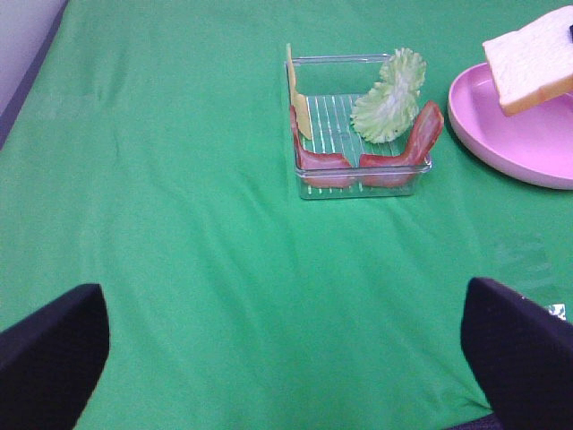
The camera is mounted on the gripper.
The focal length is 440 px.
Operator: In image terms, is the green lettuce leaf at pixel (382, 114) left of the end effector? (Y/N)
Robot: N.
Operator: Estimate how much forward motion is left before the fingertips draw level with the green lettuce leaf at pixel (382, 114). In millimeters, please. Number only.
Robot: 400
